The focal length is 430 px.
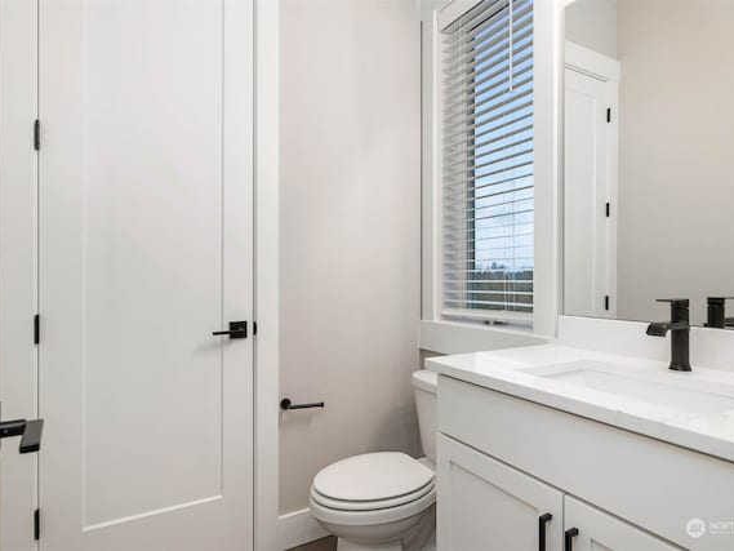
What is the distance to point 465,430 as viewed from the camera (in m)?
1.10

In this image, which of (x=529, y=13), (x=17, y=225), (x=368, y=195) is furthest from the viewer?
(x=368, y=195)

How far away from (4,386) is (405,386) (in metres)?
1.52

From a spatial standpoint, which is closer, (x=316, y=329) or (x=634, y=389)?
(x=634, y=389)

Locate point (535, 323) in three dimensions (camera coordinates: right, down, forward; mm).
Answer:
(598, 169, 1516)

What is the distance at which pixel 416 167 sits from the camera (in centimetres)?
212

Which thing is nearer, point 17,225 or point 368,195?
point 17,225

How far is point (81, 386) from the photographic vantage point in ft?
4.49

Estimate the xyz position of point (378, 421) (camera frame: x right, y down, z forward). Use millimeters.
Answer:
(54, 685, 2013)

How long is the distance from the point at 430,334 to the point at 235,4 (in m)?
1.58

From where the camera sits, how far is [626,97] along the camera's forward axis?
128 centimetres

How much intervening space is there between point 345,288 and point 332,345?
26 centimetres

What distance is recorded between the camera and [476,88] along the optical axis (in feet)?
6.12

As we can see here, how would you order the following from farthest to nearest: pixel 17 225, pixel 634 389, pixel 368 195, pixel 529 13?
pixel 368 195 > pixel 529 13 > pixel 17 225 > pixel 634 389

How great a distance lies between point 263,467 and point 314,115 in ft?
4.76

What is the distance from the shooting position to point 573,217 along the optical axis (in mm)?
1433

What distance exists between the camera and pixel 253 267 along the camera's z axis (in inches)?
64.5

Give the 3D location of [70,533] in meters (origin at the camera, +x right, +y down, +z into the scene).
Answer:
(-0.93, 0.81, 1.35)

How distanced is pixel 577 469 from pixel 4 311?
1556 mm

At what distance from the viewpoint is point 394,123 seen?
2.06 meters

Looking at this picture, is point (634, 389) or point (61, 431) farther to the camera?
point (61, 431)

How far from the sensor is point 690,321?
3.73 ft

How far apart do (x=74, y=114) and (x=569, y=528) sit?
1.74 metres
